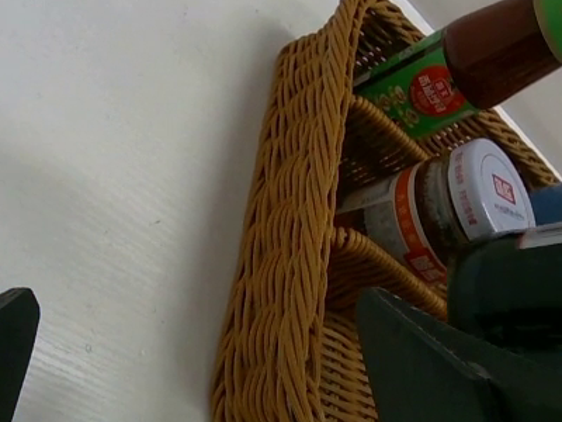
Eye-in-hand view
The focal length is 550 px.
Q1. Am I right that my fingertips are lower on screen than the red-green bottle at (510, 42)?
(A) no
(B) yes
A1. (B) yes

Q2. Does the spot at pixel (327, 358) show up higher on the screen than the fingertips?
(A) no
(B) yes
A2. (A) no

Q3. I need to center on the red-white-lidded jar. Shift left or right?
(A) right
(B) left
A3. (A) right

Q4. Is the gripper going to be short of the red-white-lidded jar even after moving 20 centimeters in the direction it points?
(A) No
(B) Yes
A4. (A) No

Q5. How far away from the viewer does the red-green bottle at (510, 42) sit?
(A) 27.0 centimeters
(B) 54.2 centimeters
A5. (A) 27.0 centimeters

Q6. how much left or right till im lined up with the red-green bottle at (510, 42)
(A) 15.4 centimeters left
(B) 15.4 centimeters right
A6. (B) 15.4 centimeters right

